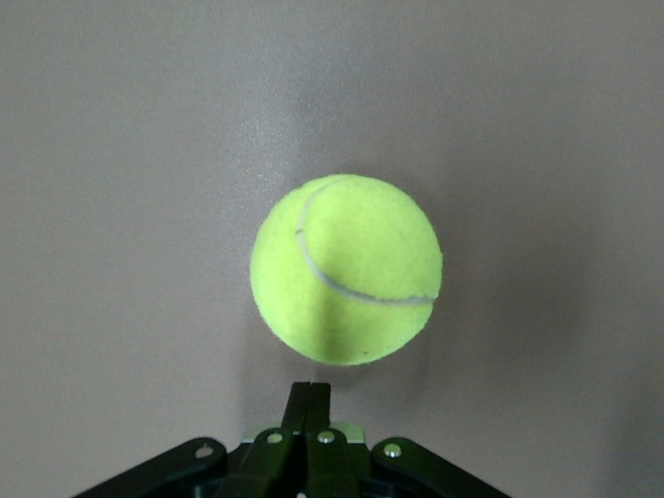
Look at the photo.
camera range to point <226, 300> (metres):
0.176
camera range to point <56, 432> (metres):
0.188
camera range to point <206, 377> (metres):
0.180
